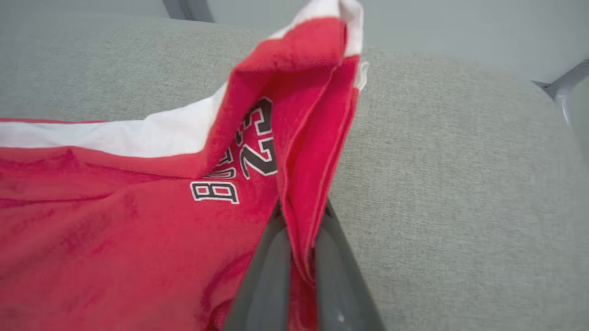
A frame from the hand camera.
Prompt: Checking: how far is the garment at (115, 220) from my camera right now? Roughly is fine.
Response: 6 inches.

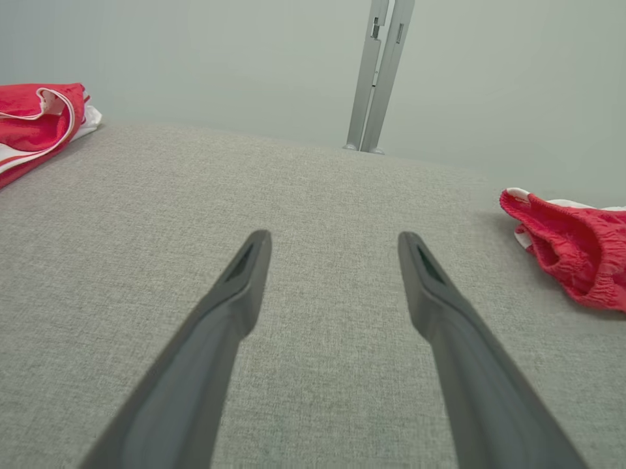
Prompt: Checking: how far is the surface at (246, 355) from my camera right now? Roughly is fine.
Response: 7 inches.

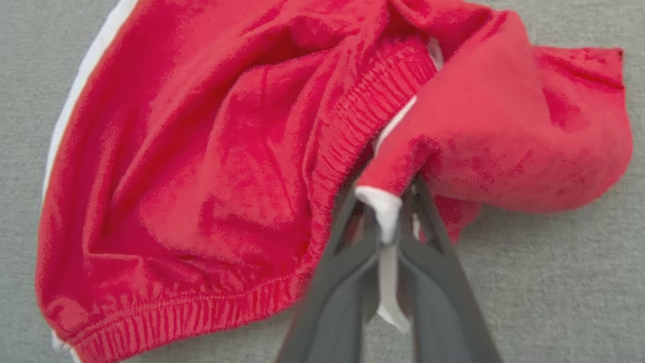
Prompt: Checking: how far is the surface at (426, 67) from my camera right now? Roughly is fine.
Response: 6 inches.

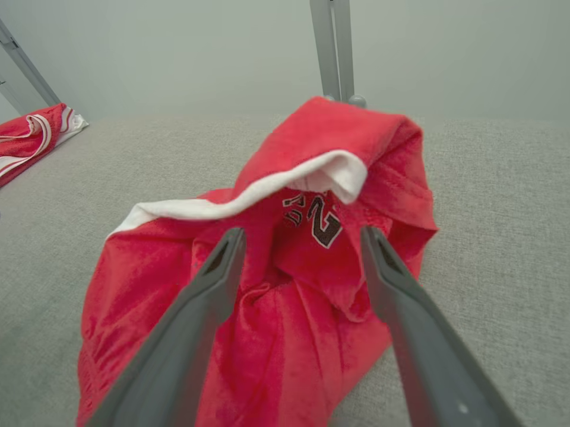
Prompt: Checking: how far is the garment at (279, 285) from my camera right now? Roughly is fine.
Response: 7 inches.

